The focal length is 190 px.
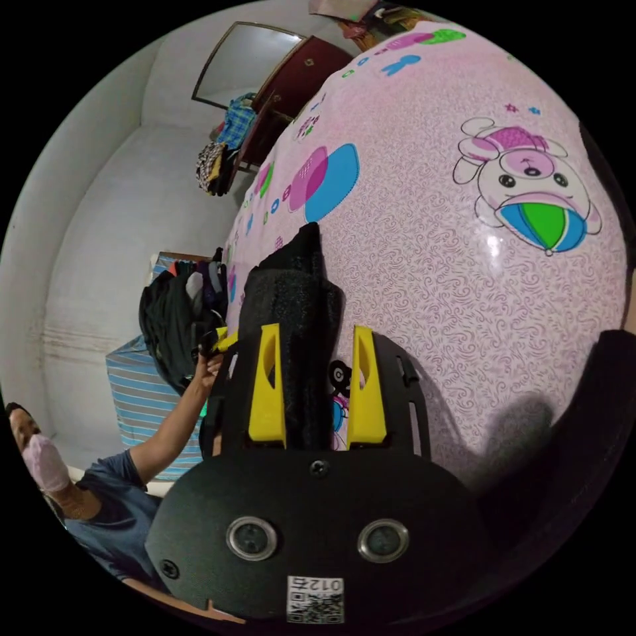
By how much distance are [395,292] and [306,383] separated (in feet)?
0.500

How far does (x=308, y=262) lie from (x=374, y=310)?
129 mm

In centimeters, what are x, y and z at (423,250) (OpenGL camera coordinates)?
(10.0, 6.9, -15.1)

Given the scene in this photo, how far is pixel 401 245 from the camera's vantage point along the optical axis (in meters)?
0.170

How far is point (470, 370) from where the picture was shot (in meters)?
0.115

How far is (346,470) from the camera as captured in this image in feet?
0.146

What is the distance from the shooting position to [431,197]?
0.451 feet

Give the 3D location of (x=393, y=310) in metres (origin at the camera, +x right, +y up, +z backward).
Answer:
(0.077, 0.014, -0.178)

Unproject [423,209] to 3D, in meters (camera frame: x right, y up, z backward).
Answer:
(0.105, 0.113, -0.147)

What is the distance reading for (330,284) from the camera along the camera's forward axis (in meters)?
0.243

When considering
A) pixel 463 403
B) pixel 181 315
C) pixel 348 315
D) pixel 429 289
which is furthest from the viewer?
pixel 181 315

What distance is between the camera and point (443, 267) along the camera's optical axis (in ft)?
0.446

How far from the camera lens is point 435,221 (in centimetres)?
13.8

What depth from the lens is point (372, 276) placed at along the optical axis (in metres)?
0.200

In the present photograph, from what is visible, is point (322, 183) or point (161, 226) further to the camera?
point (161, 226)

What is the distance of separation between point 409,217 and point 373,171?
0.102 m

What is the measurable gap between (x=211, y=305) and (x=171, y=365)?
0.474 m

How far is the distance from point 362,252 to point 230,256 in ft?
3.908

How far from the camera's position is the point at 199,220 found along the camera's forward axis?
2174mm

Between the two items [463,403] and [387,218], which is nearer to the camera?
[463,403]

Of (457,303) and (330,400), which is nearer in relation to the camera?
(457,303)

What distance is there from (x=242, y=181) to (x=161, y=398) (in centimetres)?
334.4

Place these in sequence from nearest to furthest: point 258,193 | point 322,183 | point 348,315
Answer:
point 348,315 < point 322,183 < point 258,193
